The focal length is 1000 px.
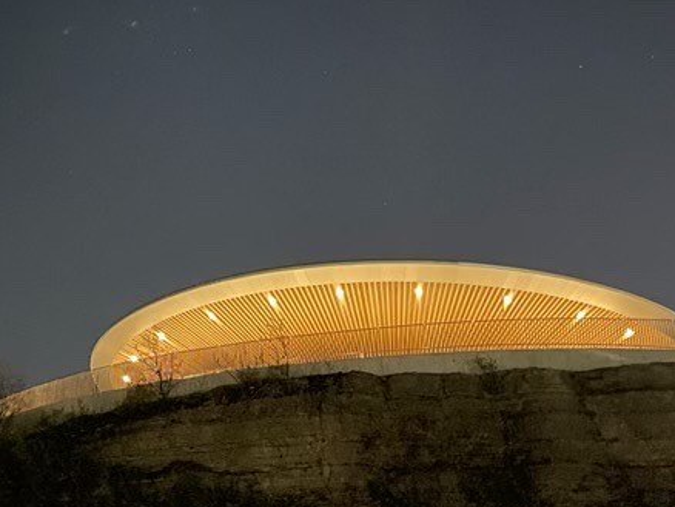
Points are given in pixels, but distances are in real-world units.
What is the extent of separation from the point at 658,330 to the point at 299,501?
939 centimetres

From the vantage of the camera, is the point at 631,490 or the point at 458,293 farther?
the point at 458,293

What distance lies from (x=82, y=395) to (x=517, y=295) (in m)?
10.4

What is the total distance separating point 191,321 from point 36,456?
7.50 m

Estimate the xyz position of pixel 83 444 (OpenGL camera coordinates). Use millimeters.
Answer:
(-4682, -3504, -18355)

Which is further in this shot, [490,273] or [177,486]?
[490,273]

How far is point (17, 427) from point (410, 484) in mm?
8145

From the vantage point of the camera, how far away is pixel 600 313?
988 inches

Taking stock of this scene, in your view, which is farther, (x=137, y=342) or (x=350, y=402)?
(x=137, y=342)

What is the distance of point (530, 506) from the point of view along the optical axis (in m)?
16.1

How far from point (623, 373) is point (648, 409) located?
2.27 feet

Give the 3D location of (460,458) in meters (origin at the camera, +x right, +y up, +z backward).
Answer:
(1.89, -3.25, -16.81)

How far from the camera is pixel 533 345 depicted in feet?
70.7

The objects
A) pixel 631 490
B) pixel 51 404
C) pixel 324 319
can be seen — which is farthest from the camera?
pixel 324 319

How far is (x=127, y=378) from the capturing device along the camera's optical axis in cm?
2134

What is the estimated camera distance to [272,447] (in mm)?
17178

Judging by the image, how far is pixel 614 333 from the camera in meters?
23.9

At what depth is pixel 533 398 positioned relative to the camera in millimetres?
17229

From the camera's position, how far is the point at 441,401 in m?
17.4

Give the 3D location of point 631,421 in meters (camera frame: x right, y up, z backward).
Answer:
(4.51, -2.58, -16.73)

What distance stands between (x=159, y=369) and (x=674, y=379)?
9.37 metres

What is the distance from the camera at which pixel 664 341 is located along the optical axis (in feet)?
73.6

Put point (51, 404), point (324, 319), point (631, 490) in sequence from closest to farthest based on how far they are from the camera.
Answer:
point (631, 490) < point (51, 404) < point (324, 319)
